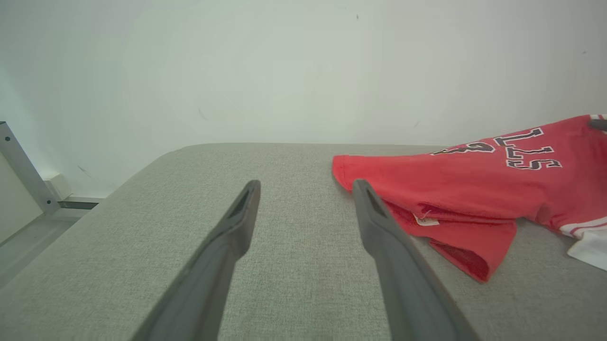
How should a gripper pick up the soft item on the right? Pinch a raised fold or loose edge of the fabric and lift it gently.
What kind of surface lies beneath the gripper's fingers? A flat, greyish-green surface
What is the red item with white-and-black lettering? It is a red sports jersey.
Please verify whether the lens is less than 0.3 m from the spot at (284, 261). True or false? true
Work out how far the garment at pixel (464, 184) is from the camera's viewpoint. (Unit: m) A rough figure will do. approx. 0.27 m
The spot at (485, 127) further away than the spot at (105, 163)? True or false? false
